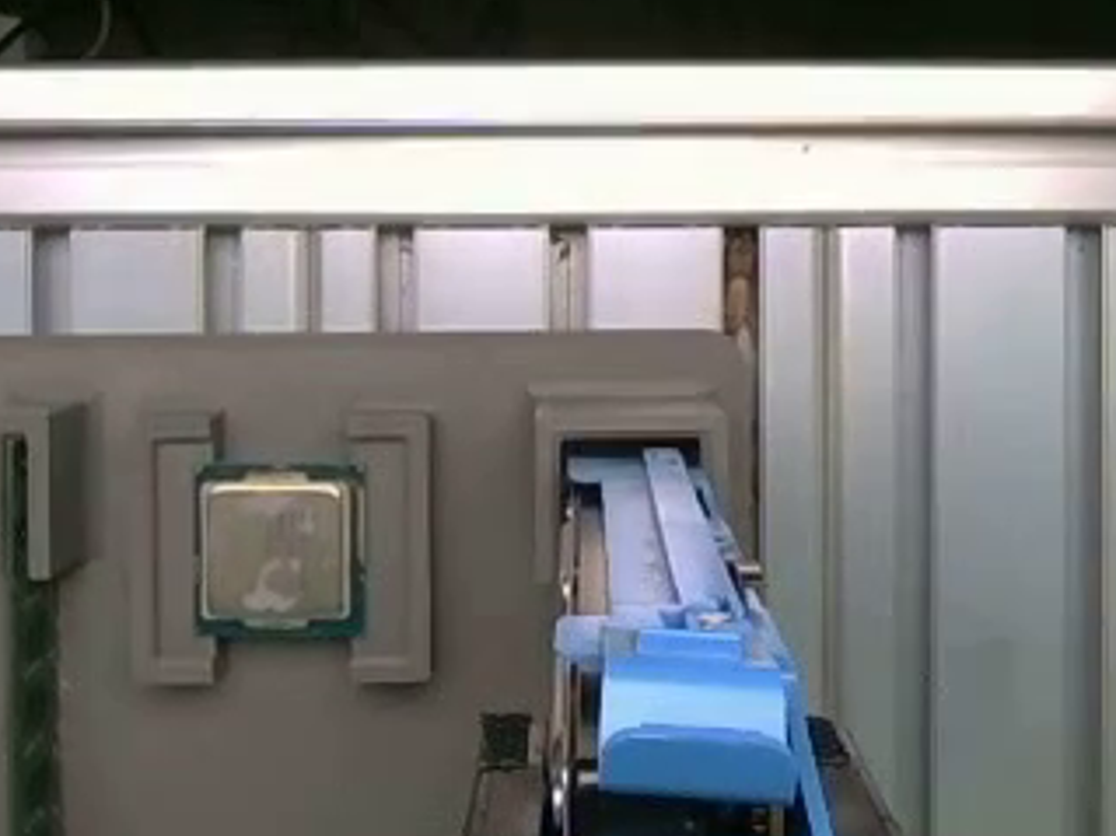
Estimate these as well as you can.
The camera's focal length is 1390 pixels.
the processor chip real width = 3.5 cm
